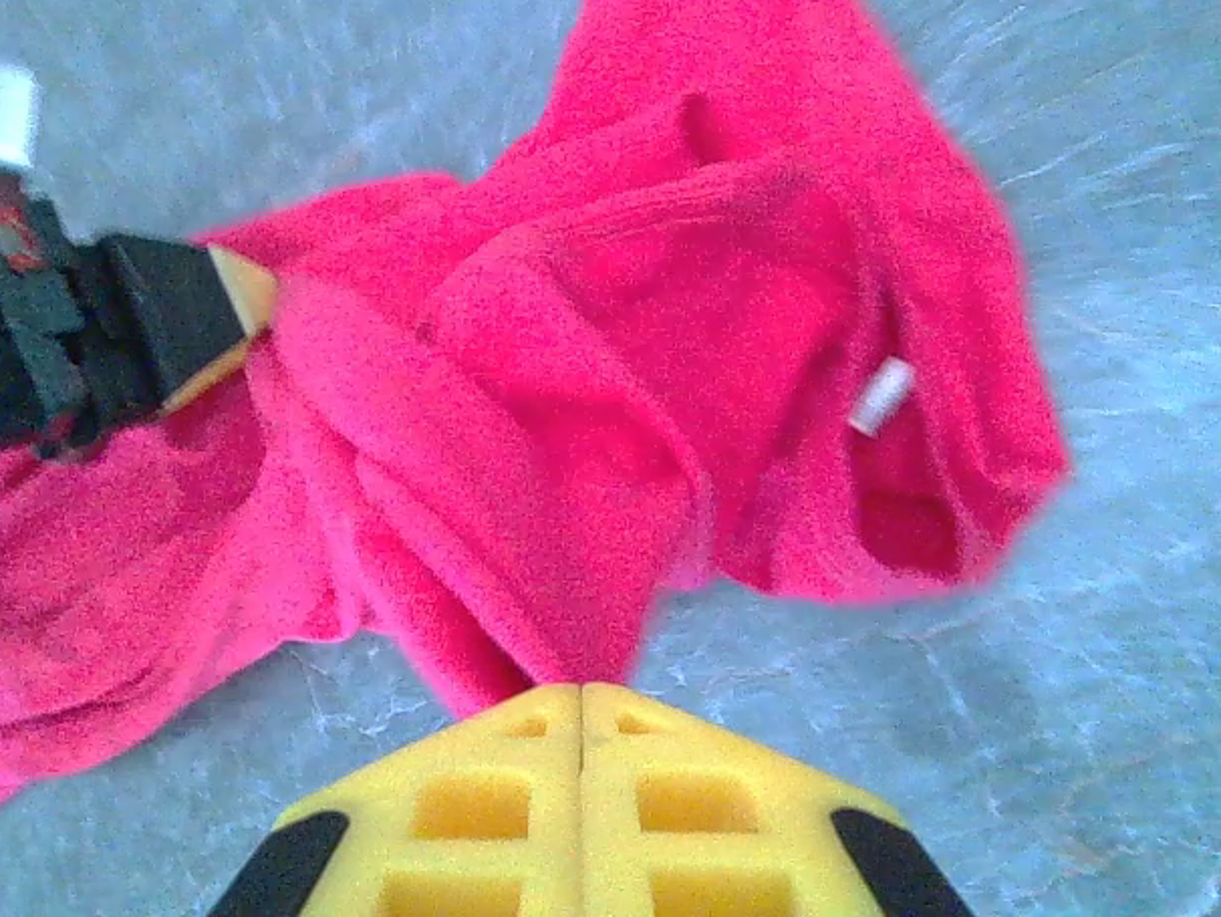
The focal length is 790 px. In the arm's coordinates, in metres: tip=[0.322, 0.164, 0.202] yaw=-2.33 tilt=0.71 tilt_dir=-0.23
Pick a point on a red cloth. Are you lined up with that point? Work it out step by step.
Red cloth: pixel (551, 387)
Spot straight below the gripper: (811, 603)
Offset right in the picture ≈ -0.061 m
Offset up in the picture ≈ 0.065 m
Picture right, in the arm's axes = (cos(yaw), sin(yaw)) = (cos(-2.33), sin(-2.33)) = (-0.688, -0.725)
Picture up, in the arm's axes = (-sin(yaw), cos(yaw)) = (0.725, -0.688)
Move = offset right · picture right + offset up · picture up = -0.061 · (-0.688, -0.725) + 0.065 · (0.725, -0.688) = (0.089, 0.000) m
Goal = tip + move = (0.322, 0.164) + (0.089, 0.000) = (0.411, 0.164) m
Distance to move = √(0.089² + 0.000²) = 0.089 m
Lined up (within 0.02 m)? 0.089 ≥ 0.02, so no
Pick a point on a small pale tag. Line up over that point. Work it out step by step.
Small pale tag: pixel (887, 391)
Spot straight below the gripper: (811, 603)
Offset right in the picture ≈ 0.029 m
Offset up in the picture ≈ 0.065 m
Picture right, in the arm's axes = (cos(yaw), sin(yaw)) = (cos(-2.33), sin(-2.33)) = (-0.688, -0.725)
Picture up, in the arm's axes = (-sin(yaw), cos(yaw)) = (0.725, -0.688)
Move = offset right · picture right + offset up · picture up = 0.029 · (-0.688, -0.725) + 0.065 · (0.725, -0.688) = (0.027, -0.066) m
Goal = tip + move = (0.322, 0.164) + (0.027, -0.066) = (0.349, 0.098) m
Distance to move = √(0.027² + (-0.066)²) = 0.071 m
Lined up before the move (within 0.02 m)? 0.071 ≥ 0.02, so no
